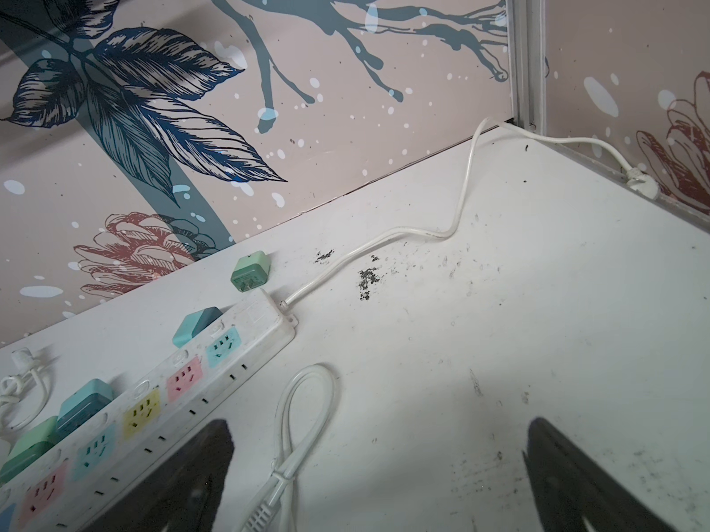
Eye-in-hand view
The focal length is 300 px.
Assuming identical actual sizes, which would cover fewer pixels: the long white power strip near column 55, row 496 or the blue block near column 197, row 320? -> the blue block
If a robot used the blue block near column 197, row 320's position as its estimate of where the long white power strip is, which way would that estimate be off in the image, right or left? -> right
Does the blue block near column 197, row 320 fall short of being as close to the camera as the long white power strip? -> yes
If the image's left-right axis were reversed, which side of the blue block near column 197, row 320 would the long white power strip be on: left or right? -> right
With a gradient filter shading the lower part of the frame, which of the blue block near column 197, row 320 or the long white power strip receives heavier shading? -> the long white power strip
